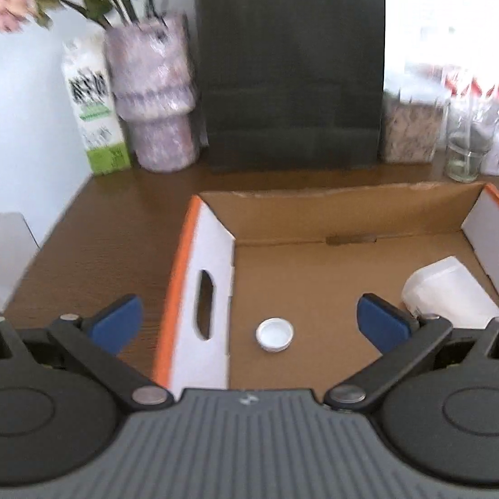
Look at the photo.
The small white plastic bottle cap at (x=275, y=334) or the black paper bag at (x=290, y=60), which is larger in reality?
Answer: black paper bag
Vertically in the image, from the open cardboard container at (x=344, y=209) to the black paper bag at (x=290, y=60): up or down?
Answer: up
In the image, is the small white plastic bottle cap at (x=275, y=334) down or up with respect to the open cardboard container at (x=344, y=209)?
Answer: down
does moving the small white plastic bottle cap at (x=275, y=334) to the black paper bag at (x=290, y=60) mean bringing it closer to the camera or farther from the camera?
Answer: farther
